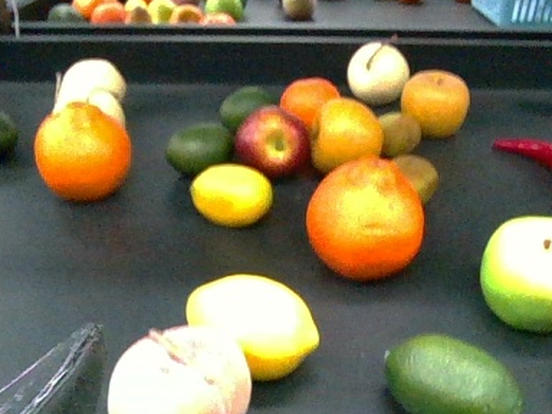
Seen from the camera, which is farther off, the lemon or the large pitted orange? lemon
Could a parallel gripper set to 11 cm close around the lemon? Yes.
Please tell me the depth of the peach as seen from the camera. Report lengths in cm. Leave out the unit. 30.6
